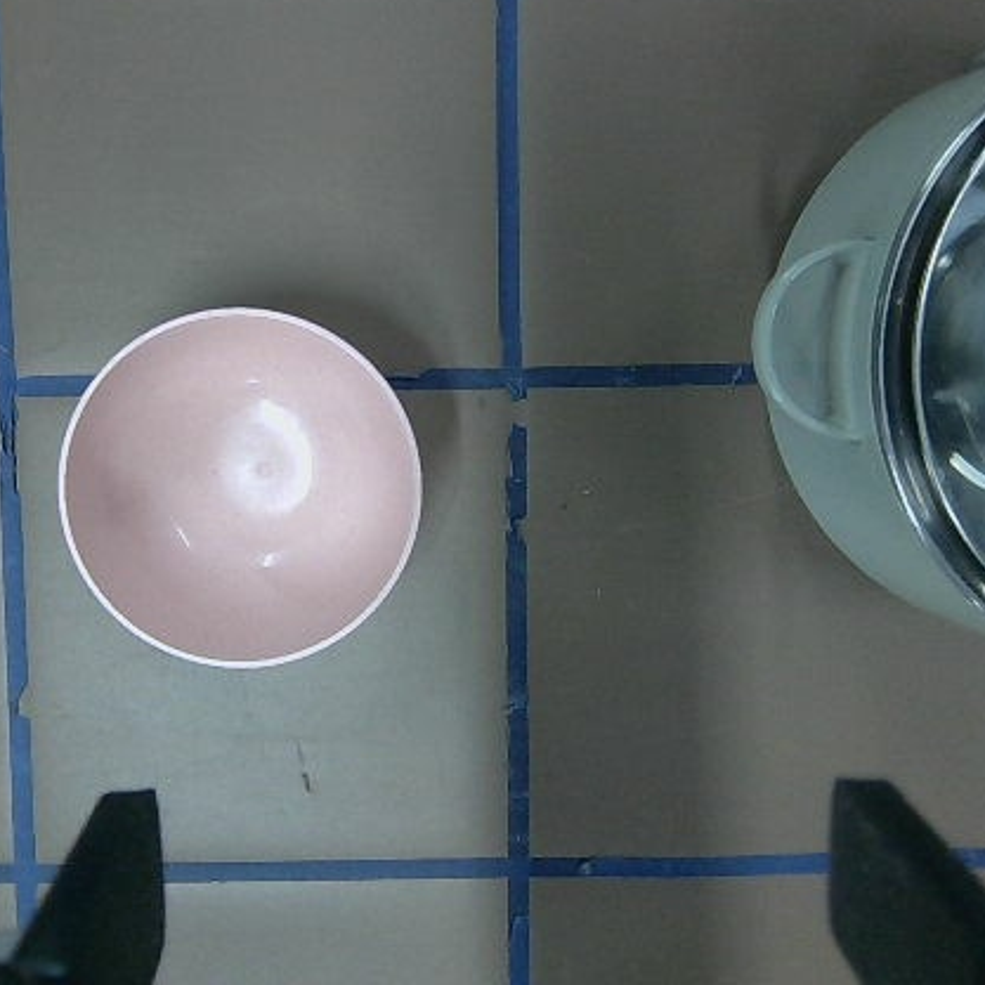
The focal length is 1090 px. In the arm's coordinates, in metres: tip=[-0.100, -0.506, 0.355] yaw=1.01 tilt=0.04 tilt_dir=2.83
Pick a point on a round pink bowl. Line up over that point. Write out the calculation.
Round pink bowl: at (242, 478)
Where the gripper would land: (437, 491)
Gap right in the picture ≈ -0.092 m
Gap up in the picture ≈ 0.009 m
Picture right, in the arm's axes = (cos(yaw), sin(yaw)) = (cos(1.01), sin(1.01)) = (0.532, 0.847)
Picture up, in the arm's axes = (-sin(yaw), cos(yaw)) = (-0.847, 0.532)
Move = gap right × picture right + gap up × picture up = -0.092 × (0.532, 0.847) + 0.009 × (-0.847, 0.532) = (-0.057, -0.073) m
Goal = tip + move = (-0.100, -0.506) + (-0.057, -0.073) = (-0.157, -0.579) m
Distance to move = √((-0.057)² + (-0.073)²) = 0.093 m
Lined up to begin with (within 0.02 m)? 0.093 ≥ 0.02, so no
